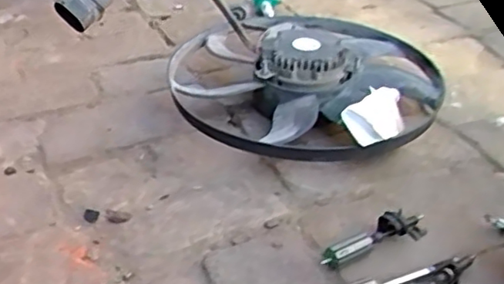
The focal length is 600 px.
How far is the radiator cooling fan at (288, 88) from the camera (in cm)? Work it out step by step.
Edge pixels: (169, 86), (444, 86)
Physical size ≈ 36.9 cm
Size in the image = 444 − 169 = 275 px
Distance from the camera = focal length × physical size / size in the image = 600 × 36.9 / 275 = 80.5 cm
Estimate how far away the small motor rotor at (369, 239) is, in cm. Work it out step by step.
Edge pixels: (322, 253), (422, 218)
Physical size ≈ 10.1 cm
Size in the image = √((422 − 322)² + (253 − 218)²) = 106 px
Distance from the camera = focal length × physical size / size in the image = 600 × 10.1 / 106 = 57.2 cm
